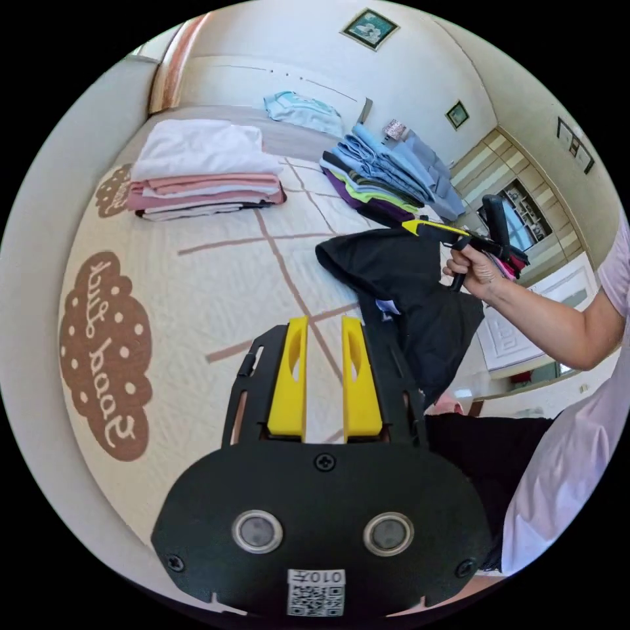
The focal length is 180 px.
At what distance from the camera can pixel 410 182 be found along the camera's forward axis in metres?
0.453

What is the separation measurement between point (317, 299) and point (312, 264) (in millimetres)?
81

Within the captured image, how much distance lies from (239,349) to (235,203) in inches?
11.44

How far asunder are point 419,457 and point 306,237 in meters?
0.411

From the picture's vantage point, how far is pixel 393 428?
0.195ft

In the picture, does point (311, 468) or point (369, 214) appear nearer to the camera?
point (311, 468)

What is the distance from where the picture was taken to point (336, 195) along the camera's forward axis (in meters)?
0.521

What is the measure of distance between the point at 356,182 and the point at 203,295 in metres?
0.509

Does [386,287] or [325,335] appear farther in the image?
[386,287]

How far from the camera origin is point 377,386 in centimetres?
7.6

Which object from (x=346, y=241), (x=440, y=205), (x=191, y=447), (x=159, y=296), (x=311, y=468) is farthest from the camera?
(x=440, y=205)

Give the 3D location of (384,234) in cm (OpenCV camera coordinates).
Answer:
(20.9, -26.0, 50.0)

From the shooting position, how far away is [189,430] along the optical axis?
17.0cm

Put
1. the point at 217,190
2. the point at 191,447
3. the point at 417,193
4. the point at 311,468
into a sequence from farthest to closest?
the point at 417,193, the point at 217,190, the point at 191,447, the point at 311,468

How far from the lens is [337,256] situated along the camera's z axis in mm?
347

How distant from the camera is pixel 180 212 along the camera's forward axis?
0.254m

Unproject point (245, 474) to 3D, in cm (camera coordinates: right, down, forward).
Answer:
(-2.1, 4.6, 4.2)

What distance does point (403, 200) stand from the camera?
0.541 metres

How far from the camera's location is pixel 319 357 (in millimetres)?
290

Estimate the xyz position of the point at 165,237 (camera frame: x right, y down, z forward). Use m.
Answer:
(-0.261, -0.145, 0.236)

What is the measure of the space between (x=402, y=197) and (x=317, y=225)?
38.5 centimetres

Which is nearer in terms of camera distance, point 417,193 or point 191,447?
point 191,447

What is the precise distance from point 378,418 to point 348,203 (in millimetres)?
610
